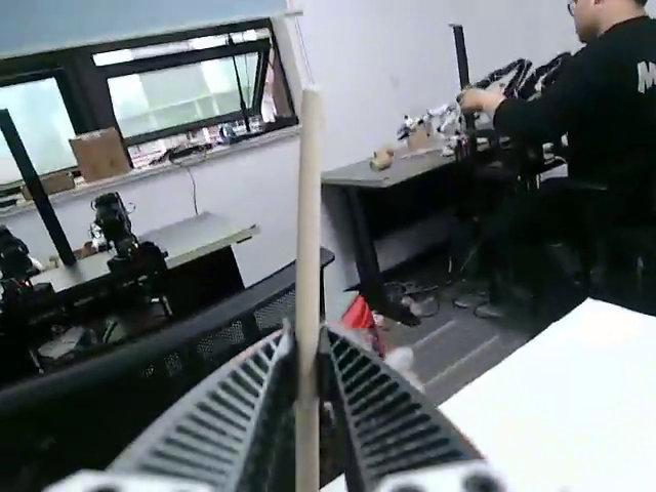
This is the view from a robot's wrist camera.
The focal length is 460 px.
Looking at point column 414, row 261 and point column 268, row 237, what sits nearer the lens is point column 268, row 237.
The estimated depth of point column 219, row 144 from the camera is 2.04 m.
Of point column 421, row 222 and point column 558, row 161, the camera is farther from point column 421, row 222.
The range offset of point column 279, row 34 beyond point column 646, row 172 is 0.83 m.
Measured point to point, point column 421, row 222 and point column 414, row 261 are 0.22 m apart.
